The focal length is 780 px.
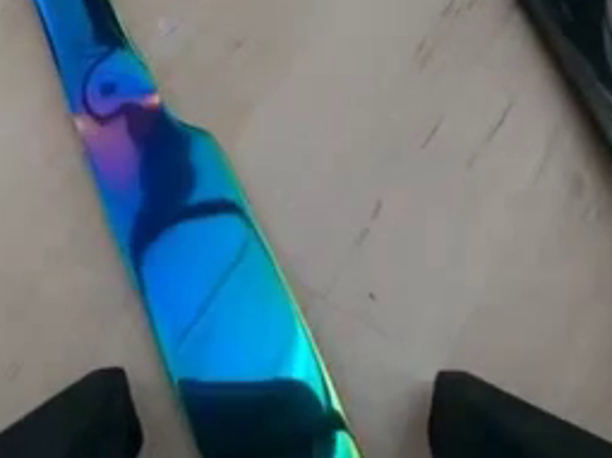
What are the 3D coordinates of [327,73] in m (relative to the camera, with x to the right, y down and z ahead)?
(0.002, -0.020, 0.105)

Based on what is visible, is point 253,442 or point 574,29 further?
point 574,29

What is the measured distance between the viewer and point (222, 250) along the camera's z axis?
0.310 ft

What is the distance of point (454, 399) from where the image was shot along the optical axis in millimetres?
100

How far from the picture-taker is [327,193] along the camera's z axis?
10.1 centimetres

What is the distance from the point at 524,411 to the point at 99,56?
68 mm

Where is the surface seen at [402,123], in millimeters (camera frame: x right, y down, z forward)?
(12, -14, 105)

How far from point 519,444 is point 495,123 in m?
0.043

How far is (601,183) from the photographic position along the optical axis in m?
0.107

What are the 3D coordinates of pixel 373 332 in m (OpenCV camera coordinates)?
(0.008, 0.013, 0.097)

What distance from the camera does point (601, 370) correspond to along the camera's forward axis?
100 mm

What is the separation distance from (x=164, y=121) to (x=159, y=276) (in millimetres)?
20

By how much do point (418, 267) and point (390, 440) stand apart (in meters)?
0.022

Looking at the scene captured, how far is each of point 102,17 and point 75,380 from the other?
47 millimetres

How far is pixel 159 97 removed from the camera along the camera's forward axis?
10.0cm

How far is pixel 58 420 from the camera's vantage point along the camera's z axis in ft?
0.268

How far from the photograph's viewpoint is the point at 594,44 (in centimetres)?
11.0

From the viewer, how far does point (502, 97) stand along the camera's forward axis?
0.108m

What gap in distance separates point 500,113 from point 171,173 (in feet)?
0.145
